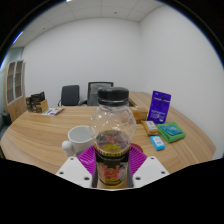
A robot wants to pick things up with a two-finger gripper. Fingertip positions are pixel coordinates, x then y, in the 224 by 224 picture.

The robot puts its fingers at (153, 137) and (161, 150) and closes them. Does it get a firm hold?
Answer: Yes

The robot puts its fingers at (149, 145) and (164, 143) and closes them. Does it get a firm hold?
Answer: Yes

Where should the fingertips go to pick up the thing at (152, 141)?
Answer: [[150, 147], [166, 146]]

